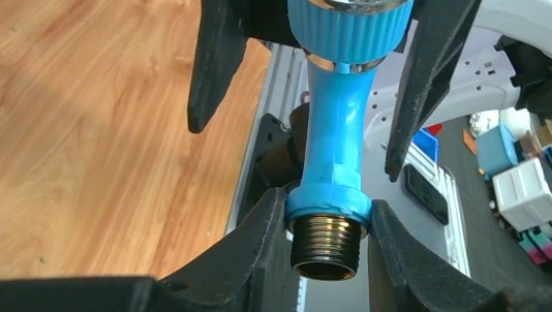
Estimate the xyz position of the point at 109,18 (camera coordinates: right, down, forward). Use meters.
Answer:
(-0.194, -0.163, 0.545)

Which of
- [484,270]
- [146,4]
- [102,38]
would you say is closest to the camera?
[102,38]

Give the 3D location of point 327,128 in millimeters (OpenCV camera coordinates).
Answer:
(16, -9, 138)

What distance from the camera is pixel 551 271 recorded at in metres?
3.819

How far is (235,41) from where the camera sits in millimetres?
180

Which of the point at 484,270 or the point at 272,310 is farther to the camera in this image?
the point at 484,270

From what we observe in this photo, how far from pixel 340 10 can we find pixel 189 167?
0.432m

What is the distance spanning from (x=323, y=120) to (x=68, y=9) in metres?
0.466

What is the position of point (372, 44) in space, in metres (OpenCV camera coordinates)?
(0.028, -0.032, 0.124)

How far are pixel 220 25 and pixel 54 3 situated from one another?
418 millimetres

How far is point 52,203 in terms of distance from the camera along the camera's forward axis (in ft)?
1.341

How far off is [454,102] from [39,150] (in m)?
0.409

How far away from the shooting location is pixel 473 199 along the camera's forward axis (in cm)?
337.0

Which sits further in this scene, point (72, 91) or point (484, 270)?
point (484, 270)

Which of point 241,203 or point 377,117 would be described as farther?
point 241,203

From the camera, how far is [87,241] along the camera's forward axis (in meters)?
0.414

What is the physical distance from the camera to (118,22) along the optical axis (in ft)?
1.810

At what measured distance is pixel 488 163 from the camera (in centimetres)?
370.0

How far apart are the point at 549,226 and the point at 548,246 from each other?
0.220 meters

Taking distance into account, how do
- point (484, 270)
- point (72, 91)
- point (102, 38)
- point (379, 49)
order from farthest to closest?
point (484, 270) > point (102, 38) > point (72, 91) > point (379, 49)

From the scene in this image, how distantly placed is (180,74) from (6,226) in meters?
0.275

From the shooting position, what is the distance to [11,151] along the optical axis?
15.97 inches

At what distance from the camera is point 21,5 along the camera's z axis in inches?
18.64
